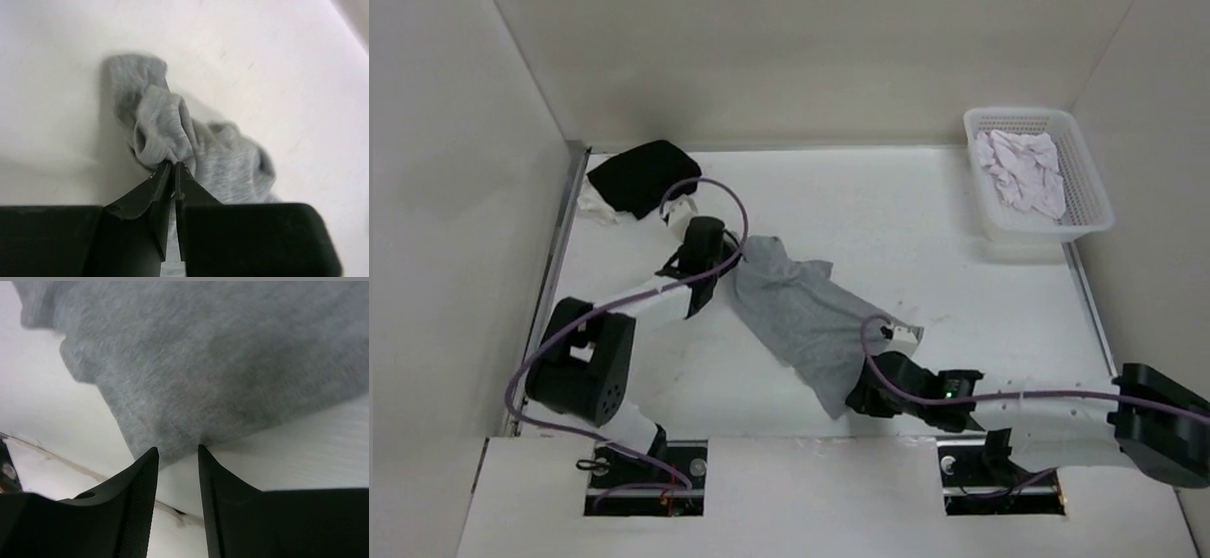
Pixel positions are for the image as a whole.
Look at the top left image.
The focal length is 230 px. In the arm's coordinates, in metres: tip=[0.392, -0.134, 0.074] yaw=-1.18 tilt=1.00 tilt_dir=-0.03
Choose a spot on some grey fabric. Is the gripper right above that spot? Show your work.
Grey fabric: at (168, 130)
Where the gripper would land: (140, 160)
Gap right in the picture ≈ 0.000 m
Gap up in the picture ≈ 0.025 m
Picture right, in the arm's axes = (cos(yaw), sin(yaw)) = (cos(-1.18), sin(-1.18)) = (0.381, -0.925)
Picture up, in the arm's axes = (-sin(yaw), cos(yaw)) = (0.925, 0.381)
Move = gap right × picture right + gap up × picture up = 0.000 × (0.381, -0.925) + 0.025 × (0.925, 0.381) = (0.023, 0.010) m
New position = tip + move = (0.392, -0.134) + (0.023, 0.010) = (0.415, -0.124) m
Distance to move = √(0.023² + 0.010²) = 0.025 m
Lined up (within 0.02 m)? 0.025 ≥ 0.02, so no
